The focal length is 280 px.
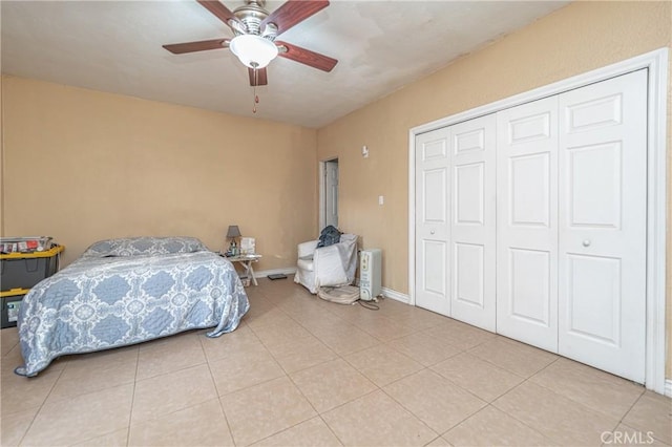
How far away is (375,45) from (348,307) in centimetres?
276

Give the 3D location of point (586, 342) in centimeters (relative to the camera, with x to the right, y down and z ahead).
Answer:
(183, 87, 204)

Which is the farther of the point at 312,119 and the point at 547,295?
the point at 312,119

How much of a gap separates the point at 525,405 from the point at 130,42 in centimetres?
410

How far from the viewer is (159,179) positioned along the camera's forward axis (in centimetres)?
401

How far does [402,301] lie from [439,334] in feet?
2.98

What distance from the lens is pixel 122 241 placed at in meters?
3.47

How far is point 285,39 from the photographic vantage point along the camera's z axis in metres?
2.51

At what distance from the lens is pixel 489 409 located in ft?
5.25

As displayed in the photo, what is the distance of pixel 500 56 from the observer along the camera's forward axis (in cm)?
249

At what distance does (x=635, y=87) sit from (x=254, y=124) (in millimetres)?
4469

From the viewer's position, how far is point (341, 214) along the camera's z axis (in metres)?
4.61

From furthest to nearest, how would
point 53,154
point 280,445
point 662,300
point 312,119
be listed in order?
1. point 312,119
2. point 53,154
3. point 662,300
4. point 280,445

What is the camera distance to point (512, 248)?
2463 millimetres

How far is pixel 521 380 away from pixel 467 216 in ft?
4.81

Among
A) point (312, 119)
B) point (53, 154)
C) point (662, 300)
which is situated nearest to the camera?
point (662, 300)

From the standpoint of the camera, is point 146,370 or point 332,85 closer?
point 146,370

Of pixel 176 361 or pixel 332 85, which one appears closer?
pixel 176 361

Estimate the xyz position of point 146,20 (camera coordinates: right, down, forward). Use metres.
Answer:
(-1.52, -1.63, 2.25)

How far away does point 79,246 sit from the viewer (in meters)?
3.57

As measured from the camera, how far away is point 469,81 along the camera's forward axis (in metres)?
2.72

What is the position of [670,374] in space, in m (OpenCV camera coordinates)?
(2.03, 0.91, 1.70)

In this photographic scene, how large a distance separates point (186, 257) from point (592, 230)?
142 inches
